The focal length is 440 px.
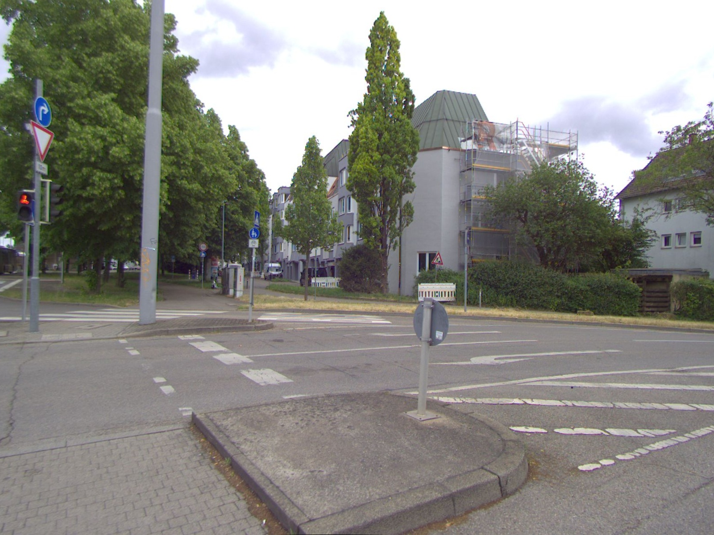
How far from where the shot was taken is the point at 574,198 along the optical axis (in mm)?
23479

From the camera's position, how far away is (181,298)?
15.9 metres

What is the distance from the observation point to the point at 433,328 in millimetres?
4081

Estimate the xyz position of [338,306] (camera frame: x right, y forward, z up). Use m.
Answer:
(-0.65, 15.61, -1.32)

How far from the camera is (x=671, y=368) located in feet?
23.6

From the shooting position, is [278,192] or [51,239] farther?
[278,192]

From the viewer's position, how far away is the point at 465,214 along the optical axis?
101ft

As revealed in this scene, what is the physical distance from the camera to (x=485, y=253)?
31.3 meters

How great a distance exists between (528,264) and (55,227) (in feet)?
73.4

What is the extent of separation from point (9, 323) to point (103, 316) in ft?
6.20

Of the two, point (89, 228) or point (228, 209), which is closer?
point (89, 228)

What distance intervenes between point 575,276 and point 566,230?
2.44m

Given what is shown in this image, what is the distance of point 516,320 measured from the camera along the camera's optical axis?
1386 centimetres

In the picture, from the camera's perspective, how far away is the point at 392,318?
1248 centimetres

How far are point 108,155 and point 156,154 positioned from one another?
5.75 m

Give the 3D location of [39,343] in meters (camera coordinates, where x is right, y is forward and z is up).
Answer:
(-5.20, 6.94, -1.21)

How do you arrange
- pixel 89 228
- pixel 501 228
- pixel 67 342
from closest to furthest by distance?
1. pixel 67 342
2. pixel 89 228
3. pixel 501 228

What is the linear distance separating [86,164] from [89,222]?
4211 millimetres

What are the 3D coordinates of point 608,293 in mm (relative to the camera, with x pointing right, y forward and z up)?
(13136, 23696, -1289)

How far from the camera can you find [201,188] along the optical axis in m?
18.7

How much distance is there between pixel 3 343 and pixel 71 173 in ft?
31.9

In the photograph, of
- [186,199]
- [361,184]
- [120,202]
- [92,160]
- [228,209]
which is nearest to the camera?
[92,160]

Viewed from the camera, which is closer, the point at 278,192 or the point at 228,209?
the point at 228,209
